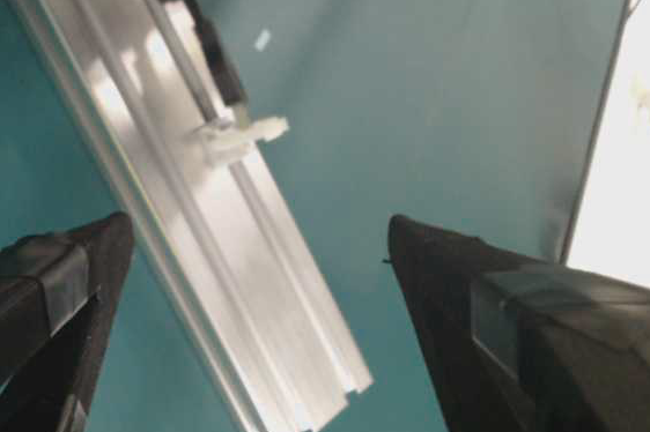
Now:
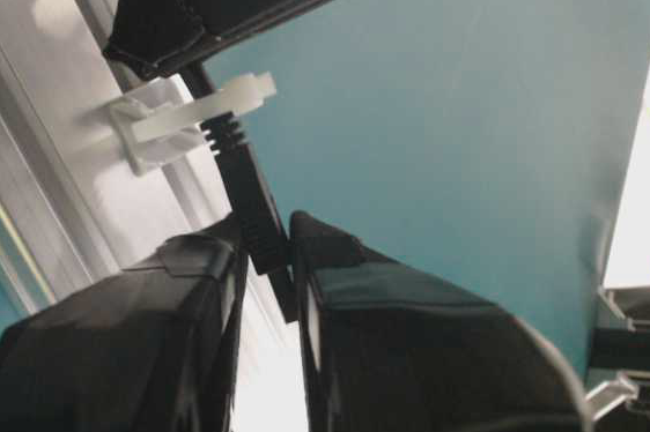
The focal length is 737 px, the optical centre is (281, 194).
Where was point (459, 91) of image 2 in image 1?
[436, 126]
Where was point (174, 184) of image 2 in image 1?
[235, 177]
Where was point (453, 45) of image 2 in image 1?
[431, 93]
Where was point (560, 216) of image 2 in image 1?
[521, 218]
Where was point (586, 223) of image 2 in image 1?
[545, 225]
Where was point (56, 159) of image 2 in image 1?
[168, 160]
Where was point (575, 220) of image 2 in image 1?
[534, 222]
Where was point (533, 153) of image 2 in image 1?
[497, 171]
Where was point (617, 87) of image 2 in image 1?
[571, 122]
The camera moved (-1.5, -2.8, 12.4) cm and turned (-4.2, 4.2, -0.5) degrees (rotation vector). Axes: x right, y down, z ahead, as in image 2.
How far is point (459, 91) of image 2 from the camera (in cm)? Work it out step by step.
In image 1: (436, 126)
Lens distortion: small
With the camera's turn undone = (436, 126) rotated by (4.2, -4.2, 0.5) degrees = (382, 73)
Shift in x = 382 − 459 = -77 px
Pixels from centre = 382 − 281 = 101 px
Depth = (focal length × move right − pixels from centre × move ahead) / shift = (737 × (-1.5) − 101 × 12.4) / (-77) = (-1105.5 − 1252.4) / (-77) = -2357.9 / (-77) = 30.6 cm
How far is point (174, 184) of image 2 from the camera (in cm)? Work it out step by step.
In image 1: (235, 177)
Lens distortion: small
With the camera's turn undone = (235, 177) rotated by (4.2, -4.2, 0.5) degrees = (180, 122)
Shift in y = 122 − 184 = -62 px
Pixels from centre = 122 − 194 = -72 px
Depth = (focal length × move down − pixels from centre × move ahead) / shift = (737 × (-2.8) − (-72) × 12.4) / (-62) = (-2063.6 − (-892.8)) / (-62) = -1170.8 / (-62) = 18.9 cm
